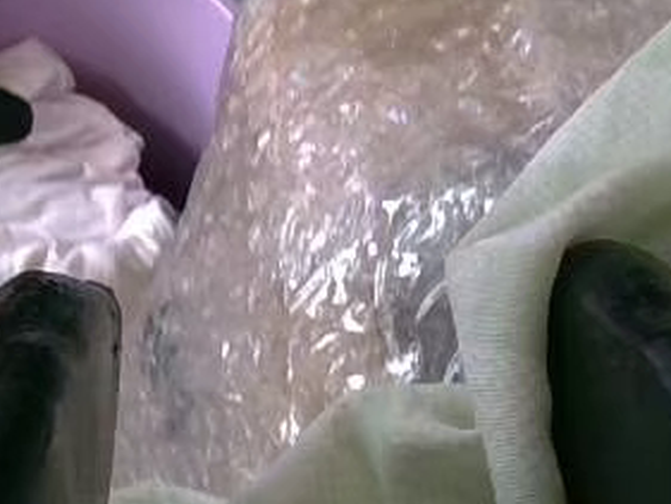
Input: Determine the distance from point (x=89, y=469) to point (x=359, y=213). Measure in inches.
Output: Around 2.3 inches, point to point.
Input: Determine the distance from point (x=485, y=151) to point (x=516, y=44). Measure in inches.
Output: Around 1.1 inches, point to point.
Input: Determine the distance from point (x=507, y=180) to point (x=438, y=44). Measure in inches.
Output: Around 1.8 inches, point to point.
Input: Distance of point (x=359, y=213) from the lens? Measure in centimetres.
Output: 13.7 centimetres, roughly.
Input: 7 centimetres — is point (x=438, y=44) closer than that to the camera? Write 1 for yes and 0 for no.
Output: 0
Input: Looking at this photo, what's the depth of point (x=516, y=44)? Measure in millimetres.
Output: About 151 millimetres from the camera.
